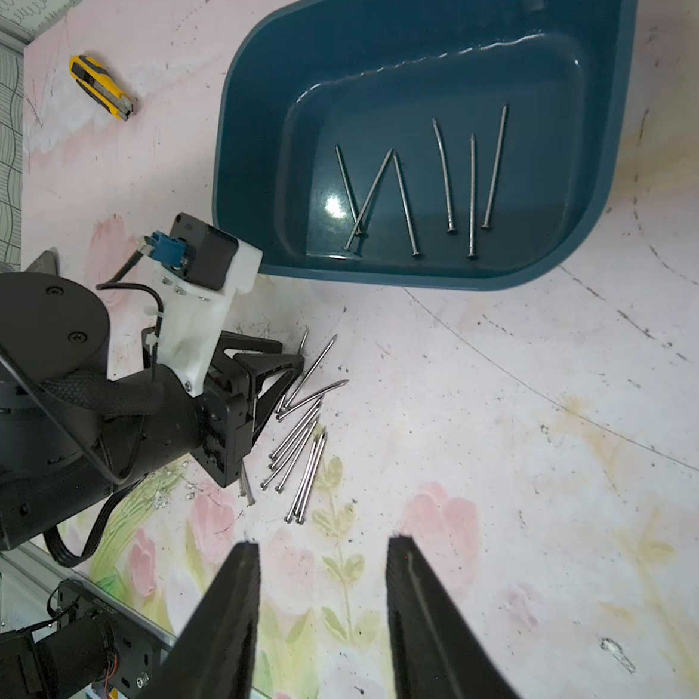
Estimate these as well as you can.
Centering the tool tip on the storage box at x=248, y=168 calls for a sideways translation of 6 cm to the left.
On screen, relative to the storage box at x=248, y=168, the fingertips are lower.
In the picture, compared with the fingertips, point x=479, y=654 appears lower.
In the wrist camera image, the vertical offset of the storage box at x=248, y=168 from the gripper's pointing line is 5 cm up.
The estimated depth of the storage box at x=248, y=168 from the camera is 32 cm.
